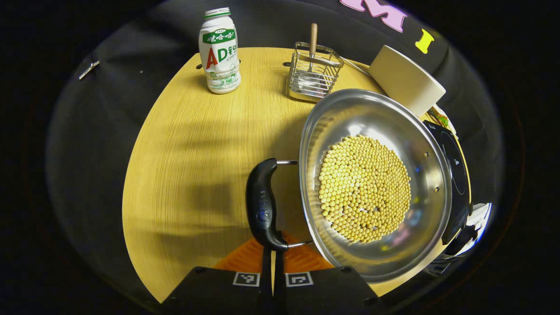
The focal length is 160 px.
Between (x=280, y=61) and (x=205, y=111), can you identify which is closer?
(x=205, y=111)

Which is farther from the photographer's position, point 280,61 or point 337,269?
point 280,61

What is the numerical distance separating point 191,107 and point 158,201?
17.5 cm

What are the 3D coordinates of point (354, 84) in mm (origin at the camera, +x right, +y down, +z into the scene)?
(205, -229, 344)

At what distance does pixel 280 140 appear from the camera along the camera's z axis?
216 millimetres

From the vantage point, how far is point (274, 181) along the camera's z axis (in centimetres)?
18.5

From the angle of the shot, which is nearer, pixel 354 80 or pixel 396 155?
pixel 396 155

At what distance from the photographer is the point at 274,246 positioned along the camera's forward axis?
0.304 ft

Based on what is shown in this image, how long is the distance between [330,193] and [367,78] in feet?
1.485

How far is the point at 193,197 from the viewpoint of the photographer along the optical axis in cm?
15.7

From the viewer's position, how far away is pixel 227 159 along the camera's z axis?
0.621 ft

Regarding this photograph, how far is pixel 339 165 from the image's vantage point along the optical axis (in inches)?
7.76

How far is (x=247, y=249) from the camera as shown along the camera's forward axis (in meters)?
0.096

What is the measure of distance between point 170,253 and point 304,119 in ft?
0.959

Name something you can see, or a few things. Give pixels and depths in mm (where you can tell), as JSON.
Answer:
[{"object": "bean-filled pot", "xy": [374, 179], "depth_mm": 196}, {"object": "bench", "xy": [182, 155], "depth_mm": 178}, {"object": "pot handle", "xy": [262, 203]}]

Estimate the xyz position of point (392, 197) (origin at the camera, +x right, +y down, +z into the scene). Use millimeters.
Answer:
(173, 67, 184)

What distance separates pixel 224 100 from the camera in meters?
0.237

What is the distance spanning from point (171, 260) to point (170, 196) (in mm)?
97
